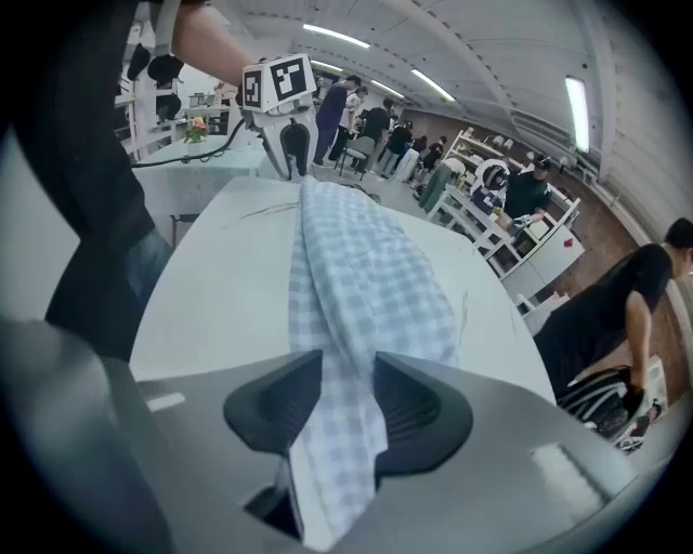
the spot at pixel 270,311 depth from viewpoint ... 5.5 inches
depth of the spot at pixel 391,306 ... 6.4 inches
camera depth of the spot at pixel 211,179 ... 18.3 inches
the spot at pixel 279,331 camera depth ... 5.2 inches
